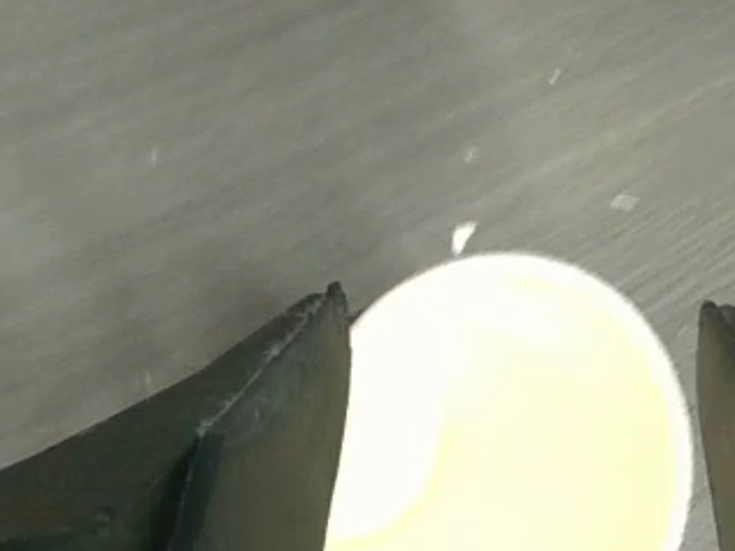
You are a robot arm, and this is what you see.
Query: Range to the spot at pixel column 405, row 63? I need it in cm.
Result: 32.4 centimeters
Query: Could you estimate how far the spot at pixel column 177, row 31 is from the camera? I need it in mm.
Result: 300 millimeters
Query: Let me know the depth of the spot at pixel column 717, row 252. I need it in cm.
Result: 36.1 centimeters
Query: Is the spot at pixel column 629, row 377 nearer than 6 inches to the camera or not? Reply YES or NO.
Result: NO
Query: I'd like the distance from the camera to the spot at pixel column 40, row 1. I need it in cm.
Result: 28.8 centimeters
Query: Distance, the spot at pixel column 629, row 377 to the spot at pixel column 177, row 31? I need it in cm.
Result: 16.9 centimeters
